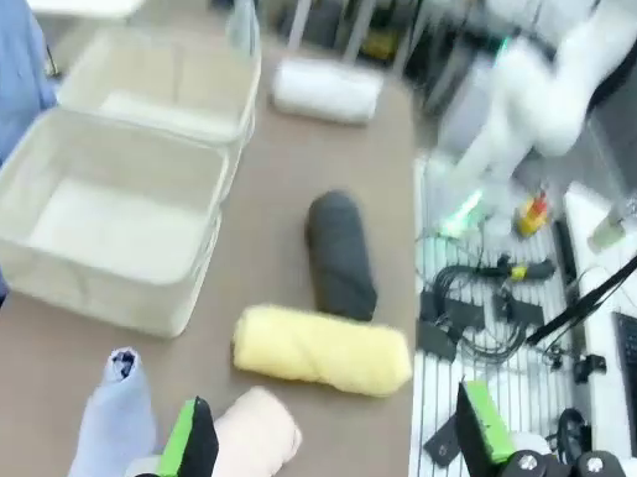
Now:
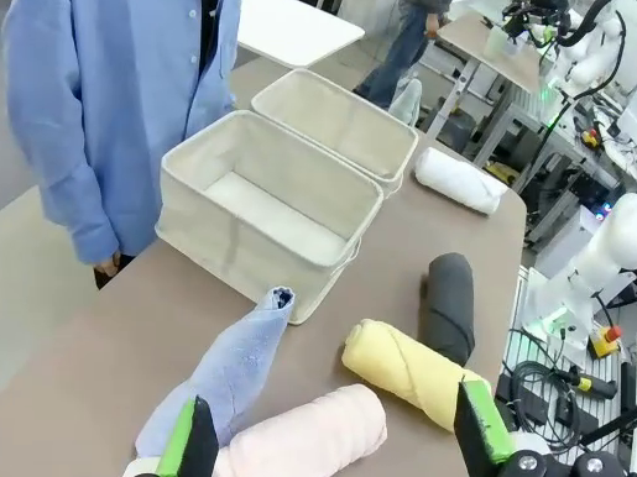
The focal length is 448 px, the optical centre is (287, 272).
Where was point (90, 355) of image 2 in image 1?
out of view
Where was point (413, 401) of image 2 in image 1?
[321, 381]
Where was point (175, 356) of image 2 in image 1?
[64, 417]
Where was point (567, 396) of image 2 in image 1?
[501, 291]
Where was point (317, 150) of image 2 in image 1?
[141, 130]
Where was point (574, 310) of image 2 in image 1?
[488, 197]
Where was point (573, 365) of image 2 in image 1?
[500, 256]
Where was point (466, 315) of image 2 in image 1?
[362, 265]
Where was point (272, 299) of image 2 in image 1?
[113, 369]
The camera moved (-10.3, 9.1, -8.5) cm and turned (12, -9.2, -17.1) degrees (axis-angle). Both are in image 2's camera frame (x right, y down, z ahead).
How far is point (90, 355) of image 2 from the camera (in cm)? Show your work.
Same point in image 1: out of view, so can't triangulate
Depth ≈ 53.4 cm
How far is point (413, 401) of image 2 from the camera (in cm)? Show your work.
Same point in image 1: (321, 381)
Lens distortion: too large to triangulate
Depth ≈ 58.8 cm
